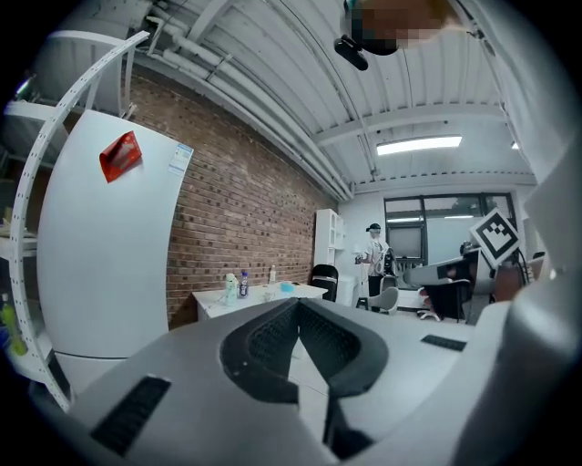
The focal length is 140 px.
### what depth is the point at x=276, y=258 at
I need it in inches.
66 inches.

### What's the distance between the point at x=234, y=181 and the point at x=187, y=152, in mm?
836 millimeters.

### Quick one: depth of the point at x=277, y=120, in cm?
131 centimeters.

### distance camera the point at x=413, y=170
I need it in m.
2.13 meters.

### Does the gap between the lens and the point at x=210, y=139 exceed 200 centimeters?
No.

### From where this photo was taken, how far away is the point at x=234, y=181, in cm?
124 centimeters.

